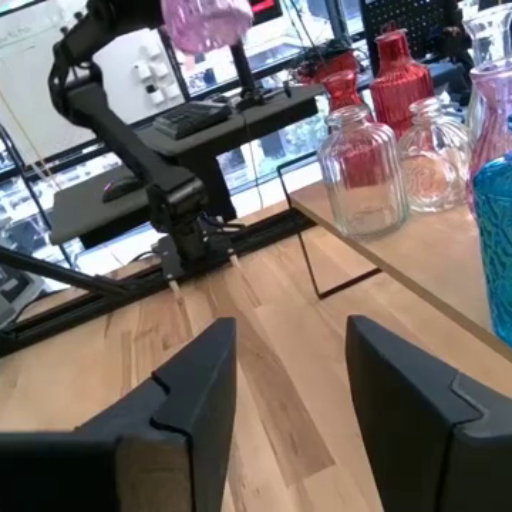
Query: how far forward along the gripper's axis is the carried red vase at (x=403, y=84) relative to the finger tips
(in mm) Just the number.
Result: 375
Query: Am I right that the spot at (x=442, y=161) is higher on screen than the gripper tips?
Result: yes
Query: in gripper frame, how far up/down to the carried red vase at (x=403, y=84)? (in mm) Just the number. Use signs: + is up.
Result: 55
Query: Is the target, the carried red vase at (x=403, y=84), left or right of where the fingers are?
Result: right
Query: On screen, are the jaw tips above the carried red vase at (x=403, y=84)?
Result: no
